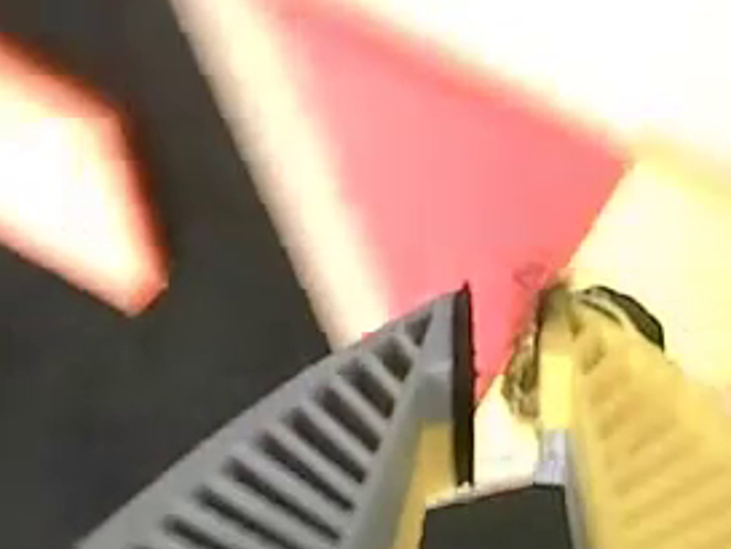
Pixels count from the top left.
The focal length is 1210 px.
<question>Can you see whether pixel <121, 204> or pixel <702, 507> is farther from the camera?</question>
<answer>Pixel <121, 204></answer>
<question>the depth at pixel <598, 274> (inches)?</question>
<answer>8.4 inches</answer>
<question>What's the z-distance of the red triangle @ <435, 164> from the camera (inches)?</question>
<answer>8.2 inches</answer>
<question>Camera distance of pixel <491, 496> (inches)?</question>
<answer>9.6 inches</answer>
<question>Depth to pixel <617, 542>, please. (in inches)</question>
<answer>3.7 inches</answer>
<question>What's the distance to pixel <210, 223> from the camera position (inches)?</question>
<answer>8.7 inches</answer>
